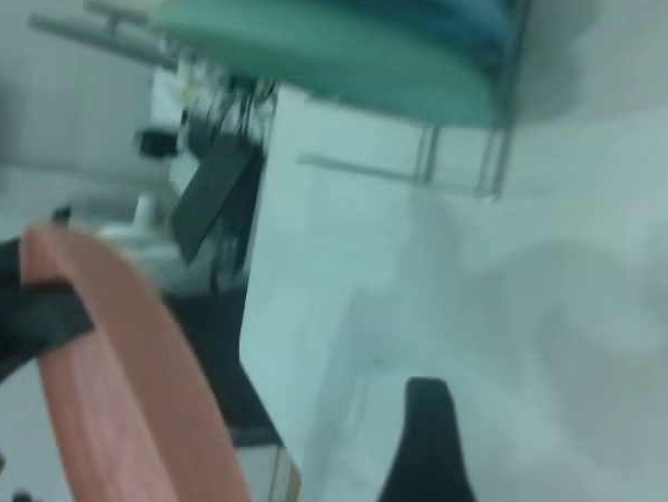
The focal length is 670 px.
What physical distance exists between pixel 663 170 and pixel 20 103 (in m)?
2.540

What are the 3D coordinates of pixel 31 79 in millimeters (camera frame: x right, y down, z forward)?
(-1080, -614, 2426)

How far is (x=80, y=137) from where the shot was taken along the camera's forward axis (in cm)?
253.6

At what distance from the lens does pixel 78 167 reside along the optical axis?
8.391 ft

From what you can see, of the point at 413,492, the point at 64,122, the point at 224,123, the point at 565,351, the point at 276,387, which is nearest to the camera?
the point at 413,492

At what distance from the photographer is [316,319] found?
0.643m

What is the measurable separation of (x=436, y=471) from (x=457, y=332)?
0.329 m

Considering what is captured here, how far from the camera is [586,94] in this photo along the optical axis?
0.332 meters

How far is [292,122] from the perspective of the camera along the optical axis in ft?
2.557

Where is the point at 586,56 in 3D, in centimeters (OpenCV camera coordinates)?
(12.5, -9.6, 33.5)

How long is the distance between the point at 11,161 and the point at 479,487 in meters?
2.482

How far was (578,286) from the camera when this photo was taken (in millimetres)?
324

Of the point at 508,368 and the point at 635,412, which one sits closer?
the point at 635,412

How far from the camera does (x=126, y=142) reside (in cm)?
259.9

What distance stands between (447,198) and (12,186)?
2411mm

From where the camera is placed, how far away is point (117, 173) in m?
2.612

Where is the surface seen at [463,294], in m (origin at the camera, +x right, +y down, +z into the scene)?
(0.079, 0.027, 0.413)

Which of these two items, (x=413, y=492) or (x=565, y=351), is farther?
(x=565, y=351)

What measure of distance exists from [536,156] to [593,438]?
14.7 centimetres

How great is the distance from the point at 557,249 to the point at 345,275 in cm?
26.9

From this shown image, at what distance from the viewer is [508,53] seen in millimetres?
388

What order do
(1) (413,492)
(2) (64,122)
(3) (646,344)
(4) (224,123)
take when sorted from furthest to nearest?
1. (2) (64,122)
2. (4) (224,123)
3. (3) (646,344)
4. (1) (413,492)

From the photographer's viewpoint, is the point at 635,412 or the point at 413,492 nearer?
the point at 413,492
